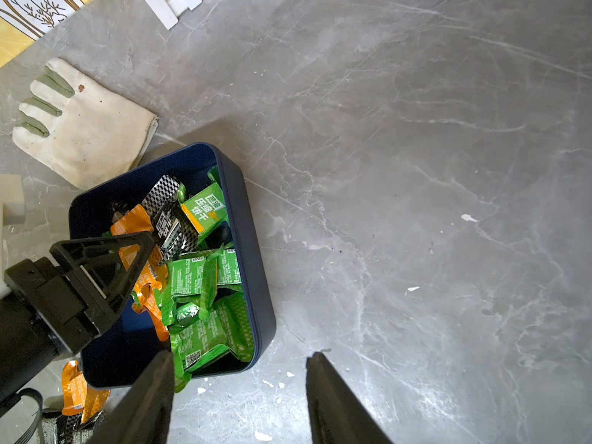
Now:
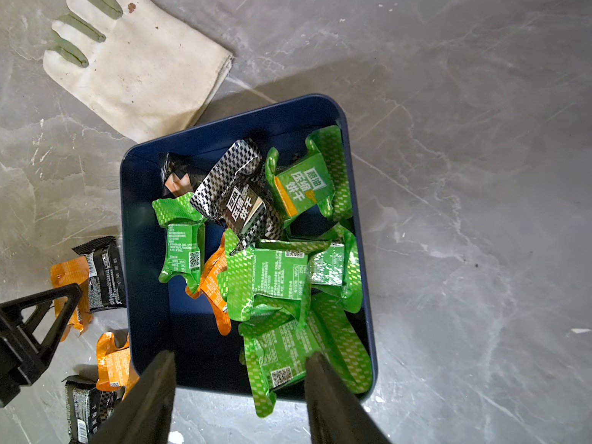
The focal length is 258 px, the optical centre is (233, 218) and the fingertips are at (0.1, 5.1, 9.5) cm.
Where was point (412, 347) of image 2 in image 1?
[307, 324]
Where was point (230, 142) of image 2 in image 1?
[159, 181]
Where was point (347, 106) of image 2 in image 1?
[241, 145]
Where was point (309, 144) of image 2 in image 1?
[210, 176]
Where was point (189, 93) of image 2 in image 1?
[127, 148]
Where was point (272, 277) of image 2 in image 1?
[184, 280]
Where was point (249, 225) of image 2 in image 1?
[170, 241]
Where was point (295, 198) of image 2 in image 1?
[201, 218]
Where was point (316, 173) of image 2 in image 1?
[214, 198]
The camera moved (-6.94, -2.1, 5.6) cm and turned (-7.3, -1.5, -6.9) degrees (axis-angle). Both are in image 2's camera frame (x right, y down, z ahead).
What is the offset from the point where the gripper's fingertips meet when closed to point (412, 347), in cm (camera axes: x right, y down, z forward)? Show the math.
Match in image 1: (307, 324)
Lens distortion: small
Without the rotation = (307, 324) rotated by (7.3, 1.5, 6.9) degrees = (300, 296)
Parallax in x = 300 - 412 = -112 px
Pixels from centre = 300 - 233 = 67 px
Depth = (focal length × move right - pixels from centre × move ahead) / parallax = (258 × (-6.94) - 67 × 5.6) / (-112) = (-1790.52 - 375.2) / (-112) = -2165.72 / (-112) = 19.3 cm
Right of the camera ≈ 13.4 cm
Down from the camera ≈ 9.0 cm
Offset = (right, down, depth) - fingertips = (13.4, 9.0, 19.3) - (0.1, 5.1, 9.5) = (13.3, 3.9, 9.8) cm
Is that point where the fingertips would close? no
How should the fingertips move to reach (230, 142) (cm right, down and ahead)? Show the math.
Match in image 1: (159, 181)
Lens distortion: small
Without the rotation = (159, 181) rotated by (7.3, 1.5, 6.9) degrees = (171, 139)
Parallax in x = 171 - 230 = -59 px
Pixels from centre = 171 - 233 = -62 px
Depth = (focal length × move right - pixels from centre × move ahead) / parallax = (258 × (-6.94) - (-62) × 5.6) / (-59) = (-1790.52 - (-347.2)) / (-59) = -1443.32 / (-59) = 24.5 cm
Right of the camera ≈ -0.3 cm
Down from the camera ≈ -6.7 cm
Offset = (right, down, depth) - fingertips = (-0.3, -6.7, 24.5) - (0.1, 5.1, 9.5) = (-0.4, -11.8, 15.0) cm
Is that point where the fingertips would close? no
